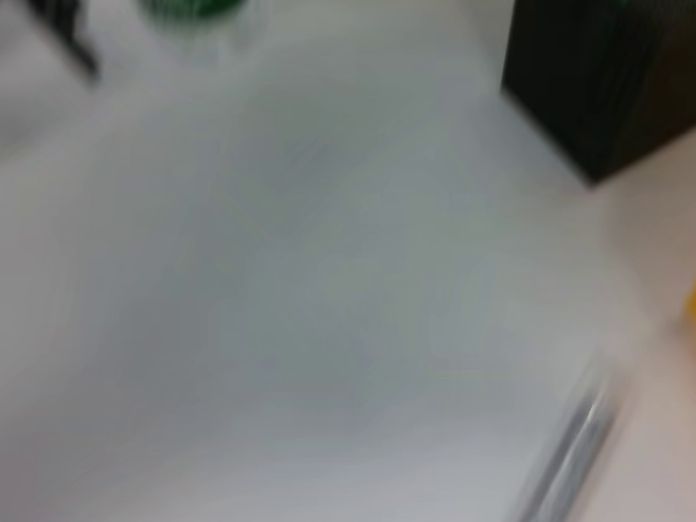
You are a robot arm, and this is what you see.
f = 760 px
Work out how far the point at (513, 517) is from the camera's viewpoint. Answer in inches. Looks like 11.3 in.
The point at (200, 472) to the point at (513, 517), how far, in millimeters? It comes to 122 mm.
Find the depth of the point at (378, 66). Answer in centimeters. 37.8 cm, roughly.
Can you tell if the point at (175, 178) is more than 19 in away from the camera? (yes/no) no
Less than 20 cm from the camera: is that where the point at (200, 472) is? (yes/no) no
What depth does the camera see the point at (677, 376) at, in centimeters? Around 30.6 cm.
